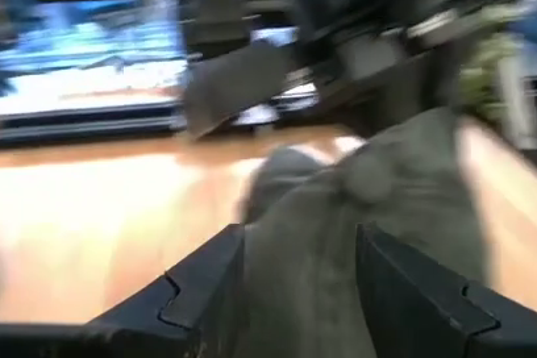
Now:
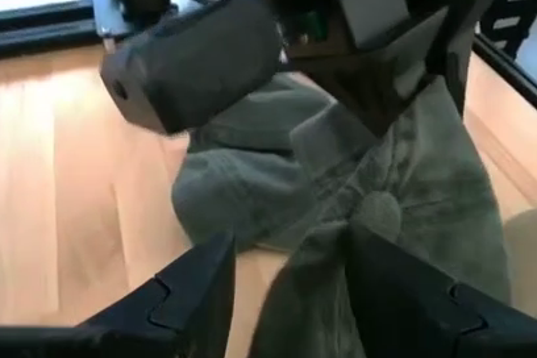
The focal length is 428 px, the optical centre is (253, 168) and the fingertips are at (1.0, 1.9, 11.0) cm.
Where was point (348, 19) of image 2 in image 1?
[345, 60]
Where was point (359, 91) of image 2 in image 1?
[369, 119]
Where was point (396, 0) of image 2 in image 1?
[386, 50]
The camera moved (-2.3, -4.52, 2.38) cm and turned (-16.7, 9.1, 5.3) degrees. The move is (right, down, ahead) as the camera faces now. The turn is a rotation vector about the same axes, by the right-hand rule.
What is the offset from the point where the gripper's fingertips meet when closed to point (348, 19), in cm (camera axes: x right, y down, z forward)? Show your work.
In image 1: (345, 60)
Lens distortion: small
Corrected for the turn = (345, 60) rotated by (16.7, -9.1, -5.3) degrees = (265, -90)
Disparity in y = -90 − 19 = -109 px
Pixels from centre = -90 − 168 = -258 px
Depth = (focal length × move down − pixels from centre × move ahead) ÷ disparity = (428 × (-4.52) − (-258) × 2.38) ÷ (-109) = (-1934.56 − (-614.04)) ÷ (-109) = -1320.52 ÷ (-109) = 12.1 cm
Right of the camera = (x − centre x) × depth ÷ focal length = (348 − 253) × 12.1 ÷ 428 = 2.7 cm
Down from the camera = (y − centre y) × depth ÷ focal length = (19 − 168) × 12.1 ÷ 428 = -4.2 cm
From the fingertips = (right, down, depth) − fingertips = (2.7, -4.2, 12.1) − (1.0, 1.9, 11.0) = (1.7, -6.1, 1.1) cm
Is that point where the fingertips would close? no
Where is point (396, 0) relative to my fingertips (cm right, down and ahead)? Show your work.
In image 1: (386, 50)
Lens distortion: small
Corrected for the turn = (386, 50) rotated by (16.7, -9.1, -5.3) degrees = (308, -104)
Disparity in y = -104 − 0 = -104 px
Pixels from centre = -104 − 168 = -272 px
Depth = (focal length × move down − pixels from centre × move ahead) ÷ disparity = (428 × (-4.52) − (-272) × 2.38) ÷ (-104) = (-1934.56 − (-647.36)) ÷ (-104) = -1287.2 ÷ (-104) = 12.4 cm
Right of the camera = (x − centre x) × depth ÷ focal length = (396 − 253) × 12.4 ÷ 428 = 4.1 cm
Down from the camera = (y − centre y) × depth ÷ focal length = (0 − 168) × 12.4 ÷ 428 = -4.9 cm
From the fingertips = (right, down, depth) − fingertips = (4.1, -4.9, 12.4) − (1.0, 1.9, 11.0) = (3.1, -6.8, 1.4) cm
Is that point where the fingertips would close? no
